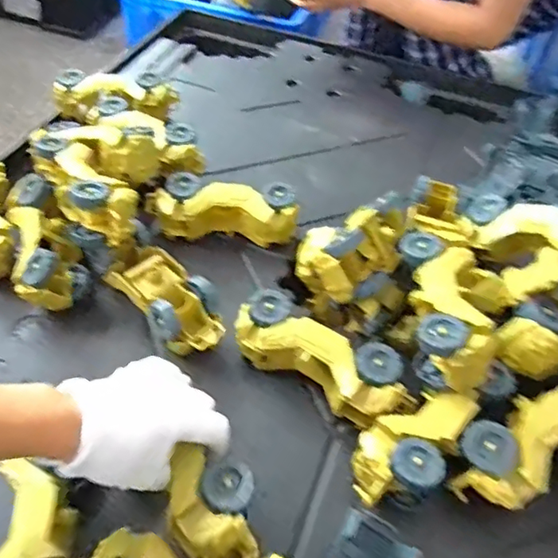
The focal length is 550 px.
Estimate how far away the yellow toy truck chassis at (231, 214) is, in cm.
65.0
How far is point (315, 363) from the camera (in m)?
0.488
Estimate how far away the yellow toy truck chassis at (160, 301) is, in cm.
55.8
